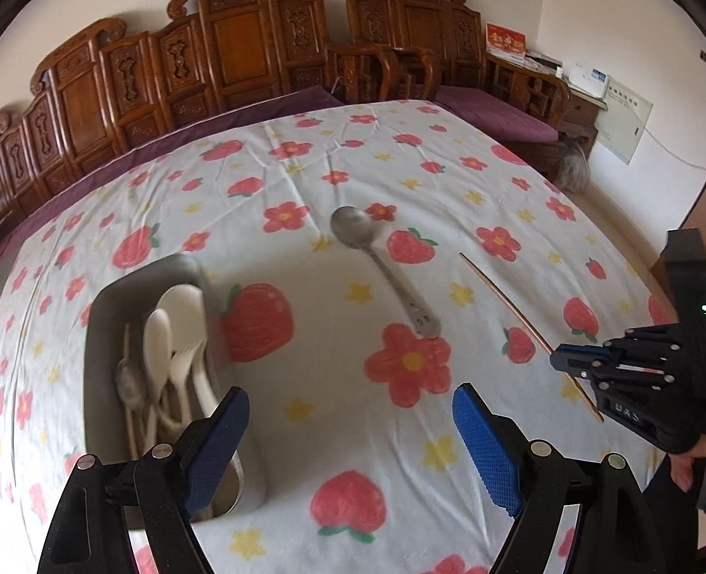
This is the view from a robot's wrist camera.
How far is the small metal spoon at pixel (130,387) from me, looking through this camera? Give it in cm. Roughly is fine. Estimated at 19 cm.
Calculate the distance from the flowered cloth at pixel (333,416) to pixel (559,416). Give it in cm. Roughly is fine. roughly 19 cm
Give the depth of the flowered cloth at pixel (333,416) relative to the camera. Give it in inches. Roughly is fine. About 8 in from the camera.
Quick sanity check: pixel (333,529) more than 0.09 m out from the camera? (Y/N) Y
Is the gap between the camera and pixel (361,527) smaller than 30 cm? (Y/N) Y
